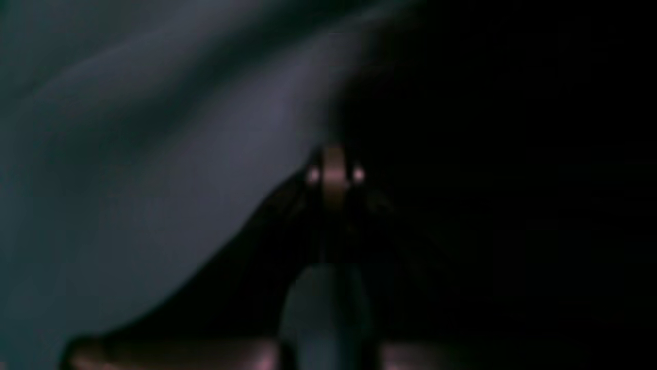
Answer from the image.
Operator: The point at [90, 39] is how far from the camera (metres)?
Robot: The point at [90, 39] sits about 0.173 metres away.
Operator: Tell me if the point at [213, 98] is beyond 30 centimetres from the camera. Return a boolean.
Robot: false
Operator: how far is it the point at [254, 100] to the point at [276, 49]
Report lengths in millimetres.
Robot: ~27 millimetres
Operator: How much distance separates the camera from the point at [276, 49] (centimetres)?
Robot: Somewhere near 13.6 centimetres.
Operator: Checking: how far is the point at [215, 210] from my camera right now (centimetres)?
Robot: Somewhere near 15.4 centimetres.
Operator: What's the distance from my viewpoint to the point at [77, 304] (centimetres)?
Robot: Somewhere near 19.5 centimetres.
